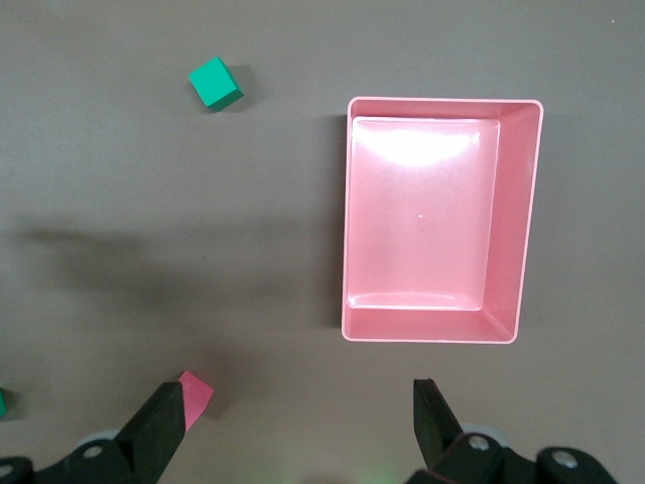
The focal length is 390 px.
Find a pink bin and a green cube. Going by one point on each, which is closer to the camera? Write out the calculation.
Pink bin: at (441, 168), depth ≈ 58.4 cm
Green cube: at (216, 86), depth ≈ 52.3 cm
Compare the depths: 52.3 < 58.4
Closer: green cube
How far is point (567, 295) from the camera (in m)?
0.620
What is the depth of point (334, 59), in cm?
55.7
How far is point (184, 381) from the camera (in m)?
0.644
